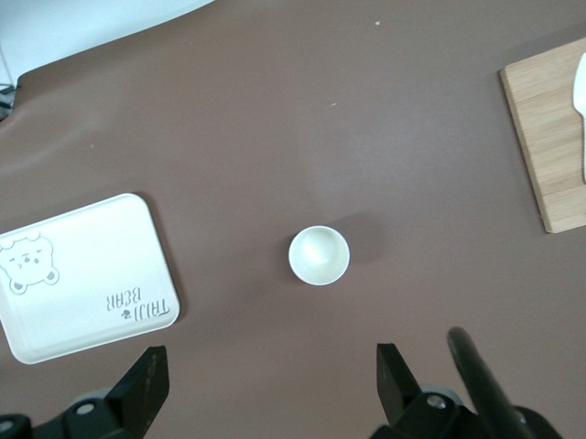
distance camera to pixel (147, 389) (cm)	12.9
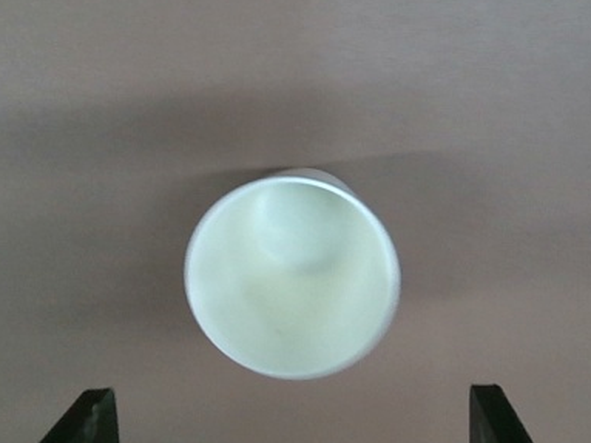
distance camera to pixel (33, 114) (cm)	29.8
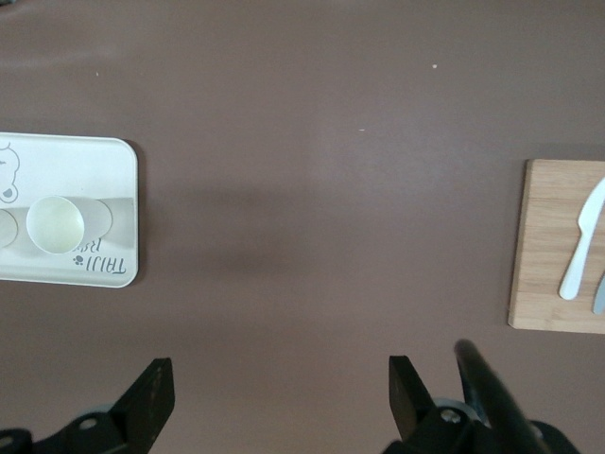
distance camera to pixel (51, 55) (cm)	51.8
